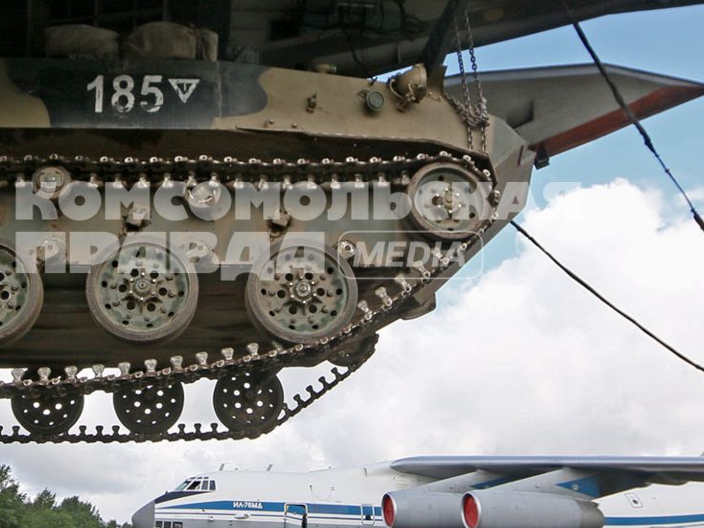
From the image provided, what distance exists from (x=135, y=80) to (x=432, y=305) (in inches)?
102

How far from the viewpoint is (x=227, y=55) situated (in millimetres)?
7563

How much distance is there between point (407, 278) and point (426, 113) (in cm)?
108

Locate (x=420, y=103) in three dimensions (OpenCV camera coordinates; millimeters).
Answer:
(425, -1023, 6924)

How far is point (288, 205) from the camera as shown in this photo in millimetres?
6691

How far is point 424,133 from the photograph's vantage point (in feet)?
22.6

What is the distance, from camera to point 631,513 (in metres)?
25.7

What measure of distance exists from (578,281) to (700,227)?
91cm

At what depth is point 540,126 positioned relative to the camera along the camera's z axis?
8.78 metres

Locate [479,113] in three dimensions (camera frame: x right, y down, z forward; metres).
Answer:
(0.82, -0.99, 7.16)

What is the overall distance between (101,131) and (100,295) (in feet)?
3.22

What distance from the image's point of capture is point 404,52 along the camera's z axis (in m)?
8.08

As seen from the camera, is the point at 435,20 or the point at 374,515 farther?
the point at 374,515

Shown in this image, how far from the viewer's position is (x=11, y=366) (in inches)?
282

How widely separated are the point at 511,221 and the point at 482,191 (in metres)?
0.73

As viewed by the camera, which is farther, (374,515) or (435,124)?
(374,515)

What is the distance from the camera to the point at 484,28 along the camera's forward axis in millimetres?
8109

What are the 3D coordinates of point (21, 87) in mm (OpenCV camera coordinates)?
(-1954, -1044, 6131)

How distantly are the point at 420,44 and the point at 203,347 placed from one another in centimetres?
275

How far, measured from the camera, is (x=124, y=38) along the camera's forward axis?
6608 mm
